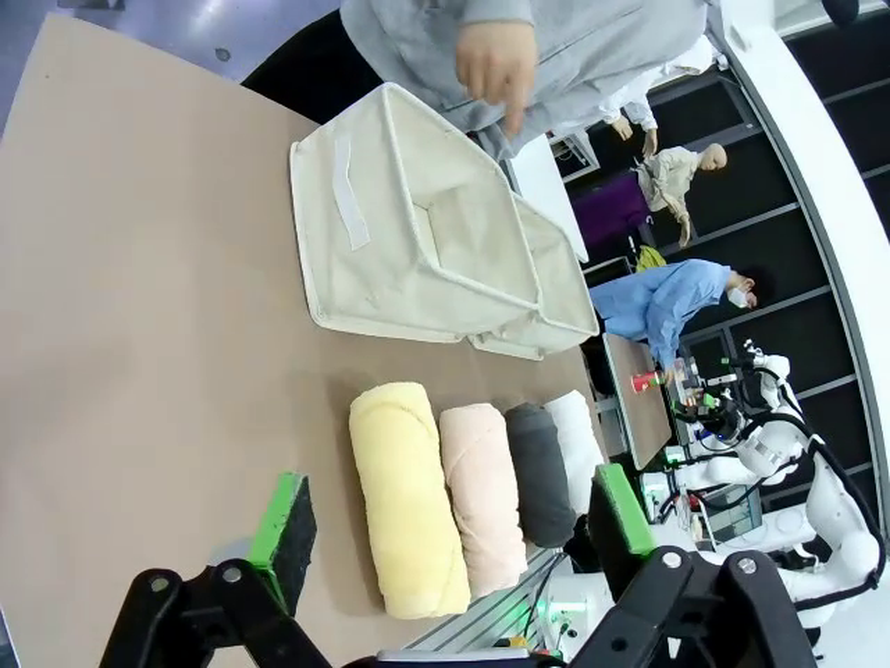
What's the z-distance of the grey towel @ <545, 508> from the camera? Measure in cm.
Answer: 66.6 cm, roughly.
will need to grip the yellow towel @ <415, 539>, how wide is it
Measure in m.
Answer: 0.074 m
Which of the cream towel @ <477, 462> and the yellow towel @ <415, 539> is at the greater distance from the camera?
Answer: The cream towel is further.
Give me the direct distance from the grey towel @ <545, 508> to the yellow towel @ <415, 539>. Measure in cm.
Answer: 31.5 cm or so.
